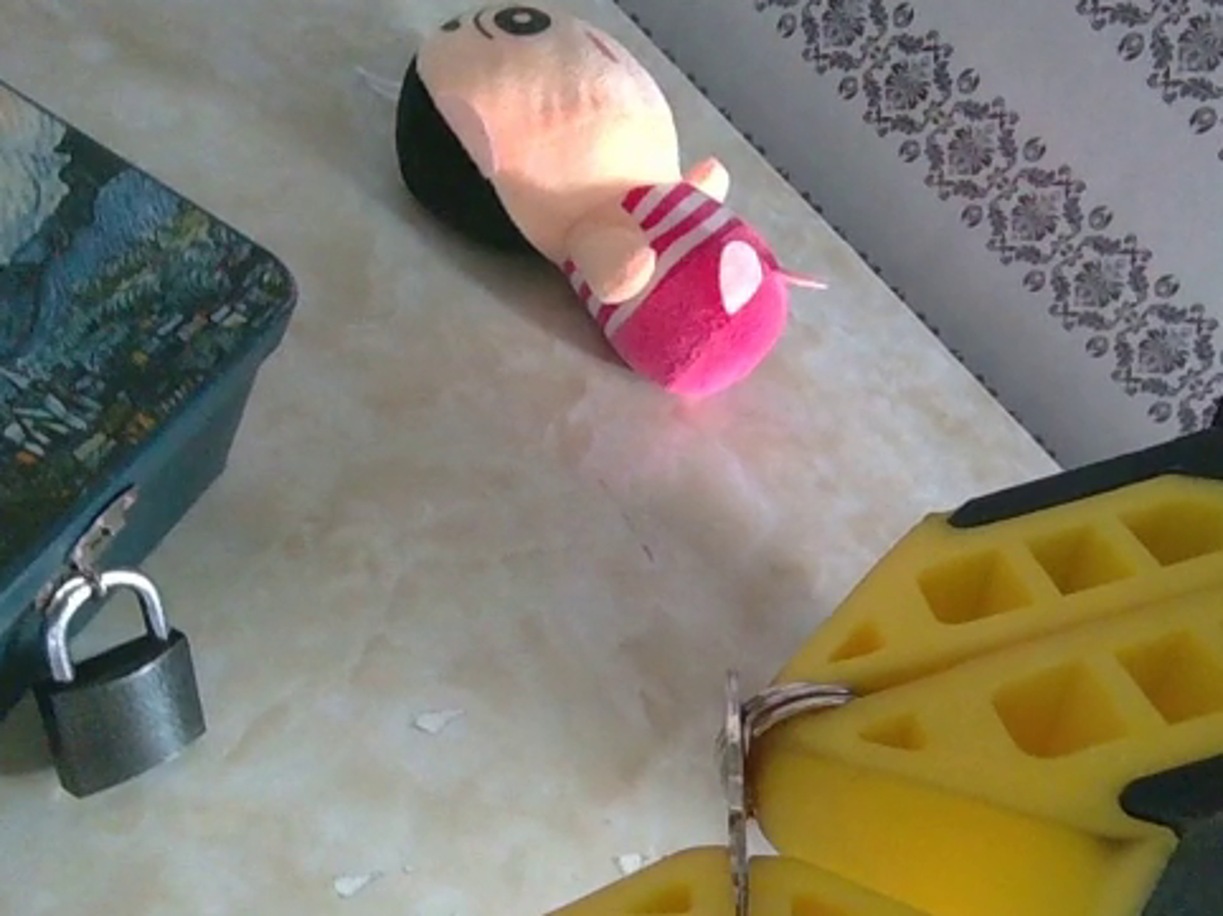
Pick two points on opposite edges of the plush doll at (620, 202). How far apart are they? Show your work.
True size ≈ 17.4 cm
Opposite edges: (422, 44), (783, 332)
Apparent size = √((783 - 422)² + (332 - 44)²) = 462 px
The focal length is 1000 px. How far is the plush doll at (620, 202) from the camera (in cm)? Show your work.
Depth = focal length · true size / apparent size = 1000 · 17.4 / 462 = 37.7 cm
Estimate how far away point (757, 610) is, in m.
0.393
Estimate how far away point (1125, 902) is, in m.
0.084
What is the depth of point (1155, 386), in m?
0.645
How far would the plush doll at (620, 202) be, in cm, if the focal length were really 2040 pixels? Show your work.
Depth = focal length · true size / apparent size = 2040 · 17.4 / 462 = 76.8 cm
